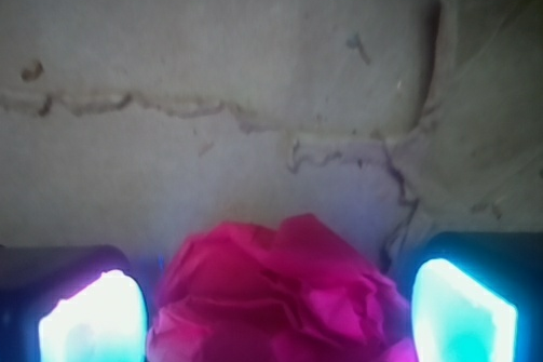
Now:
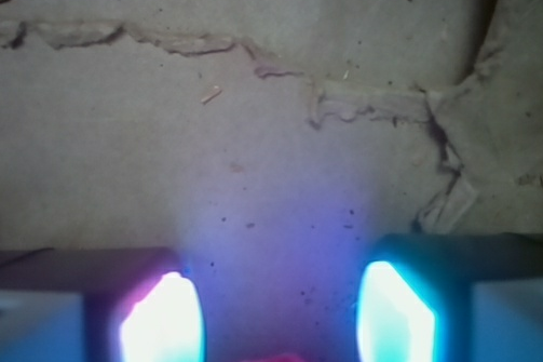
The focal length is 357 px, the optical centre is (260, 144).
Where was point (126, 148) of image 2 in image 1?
[136, 194]
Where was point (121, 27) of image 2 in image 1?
[129, 96]
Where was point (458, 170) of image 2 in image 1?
[415, 203]
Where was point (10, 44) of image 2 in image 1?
[38, 113]
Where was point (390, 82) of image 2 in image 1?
[354, 132]
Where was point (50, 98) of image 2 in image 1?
[72, 155]
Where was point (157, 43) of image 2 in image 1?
[158, 108]
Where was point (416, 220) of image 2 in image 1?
[383, 247]
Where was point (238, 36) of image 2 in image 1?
[224, 99]
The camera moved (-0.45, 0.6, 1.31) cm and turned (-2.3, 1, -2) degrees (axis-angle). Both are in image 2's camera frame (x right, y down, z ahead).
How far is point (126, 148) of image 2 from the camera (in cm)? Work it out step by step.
Match in image 1: (136, 194)
Lens distortion: small
Without the rotation = (136, 194) rotated by (2.3, -1, 2) degrees = (128, 175)
Disparity in y = 175 − 148 = 27 px
Pixels from centre = 175 − 144 = 31 px
Depth = (focal length × move down − pixels from centre × move ahead) / disparity = (357 × 0.6 − 31 × 1.31) / 27 = (214.2 − 40.61) / 27 = 173.59 / 27 = 6.4 cm
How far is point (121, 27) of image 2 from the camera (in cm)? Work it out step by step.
Match in image 1: (129, 96)
Lens distortion: small
Without the rotation = (129, 96) rotated by (2.3, -1, 2) degrees = (123, 76)
Disparity in y = 76 − 27 = 49 px
Pixels from centre = 76 − 144 = -68 px
Depth = (focal length × move down − pixels from centre × move ahead) / disparity = (357 × 0.6 − (-68) × 1.31) / 49 = (214.2 − (-89.08)) / 49 = 303.28 / 49 = 6.2 cm
